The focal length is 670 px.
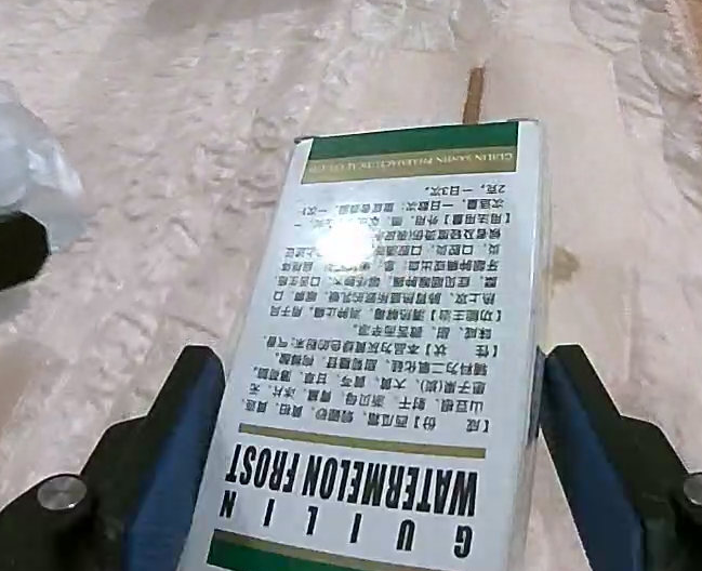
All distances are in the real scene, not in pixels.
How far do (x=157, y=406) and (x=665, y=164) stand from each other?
168 millimetres

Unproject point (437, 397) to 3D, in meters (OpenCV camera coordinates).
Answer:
(0.012, 0.016, 0.095)

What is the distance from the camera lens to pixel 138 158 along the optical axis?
28.5 centimetres

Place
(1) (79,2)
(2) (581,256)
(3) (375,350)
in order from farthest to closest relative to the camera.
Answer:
(1) (79,2), (2) (581,256), (3) (375,350)

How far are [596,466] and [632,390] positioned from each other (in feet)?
0.256

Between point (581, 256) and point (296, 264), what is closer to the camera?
point (296, 264)

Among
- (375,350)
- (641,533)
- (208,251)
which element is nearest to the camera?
(641,533)

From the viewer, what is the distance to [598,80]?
217 mm

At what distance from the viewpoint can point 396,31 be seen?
0.889 ft

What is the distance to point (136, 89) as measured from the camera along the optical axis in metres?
0.315

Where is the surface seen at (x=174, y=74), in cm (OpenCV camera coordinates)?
(-8.9, -10.3, 31.3)

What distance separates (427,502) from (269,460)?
0.025m

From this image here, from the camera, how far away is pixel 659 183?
0.620 feet

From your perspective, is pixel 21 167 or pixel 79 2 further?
pixel 79 2

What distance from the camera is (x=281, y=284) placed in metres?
0.115

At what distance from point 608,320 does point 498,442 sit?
0.309 feet

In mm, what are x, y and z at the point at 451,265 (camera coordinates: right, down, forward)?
(16, -3, 104)

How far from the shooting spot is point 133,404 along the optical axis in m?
0.204

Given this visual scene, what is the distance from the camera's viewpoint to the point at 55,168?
0.564ft

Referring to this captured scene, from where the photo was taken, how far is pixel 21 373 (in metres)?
0.229

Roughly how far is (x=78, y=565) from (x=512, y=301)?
0.070 meters

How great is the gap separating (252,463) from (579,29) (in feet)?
0.678

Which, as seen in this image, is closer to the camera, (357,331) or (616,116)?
(357,331)
